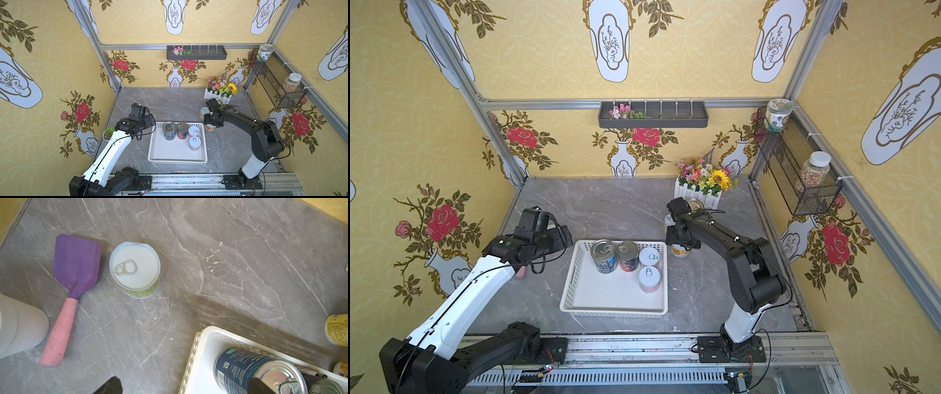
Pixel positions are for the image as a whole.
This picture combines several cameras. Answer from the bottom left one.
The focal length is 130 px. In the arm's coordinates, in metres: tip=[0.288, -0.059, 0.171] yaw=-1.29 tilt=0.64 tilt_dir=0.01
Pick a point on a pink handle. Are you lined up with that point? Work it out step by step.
Pink handle: at (61, 332)
Where the gripper would land if it went straight down: (165, 350)
Error right in the image ≈ -0.164 m
Error up in the image ≈ 0.033 m
Image right, in the arm's axes = (cos(yaw), sin(yaw)) = (cos(-1.29), sin(-1.29)) = (0.277, -0.961)
Image up, in the arm's axes = (-sin(yaw), cos(yaw)) = (0.961, 0.277)
Move = error right × image right + error up × image up = -0.164 × (0.277, -0.961) + 0.033 × (0.961, 0.277) = (-0.014, 0.167) m
New position = tip + move = (0.288, -0.059) + (-0.014, 0.167) = (0.274, 0.108) m
Distance to move = √((-0.014)² + 0.167²) = 0.168 m
Lined up (within 0.02 m)? 0.168 ≥ 0.02, so no
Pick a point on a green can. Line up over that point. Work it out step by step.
Green can: at (134, 268)
Where the gripper would land if it went straight down: (165, 350)
Error right in the image ≈ -0.053 m
Error up in the image ≈ 0.127 m
Image right, in the arm's axes = (cos(yaw), sin(yaw)) = (cos(-1.29), sin(-1.29)) = (0.277, -0.961)
Image up, in the arm's axes = (-sin(yaw), cos(yaw)) = (0.961, 0.277)
Move = error right × image right + error up × image up = -0.053 × (0.277, -0.961) + 0.127 × (0.961, 0.277) = (0.107, 0.086) m
New position = tip + move = (0.288, -0.059) + (0.107, 0.086) = (0.395, 0.027) m
Distance to move = √(0.107² + 0.086²) = 0.137 m
Already lined up (within 0.02 m)? 0.137 ≥ 0.02, so no
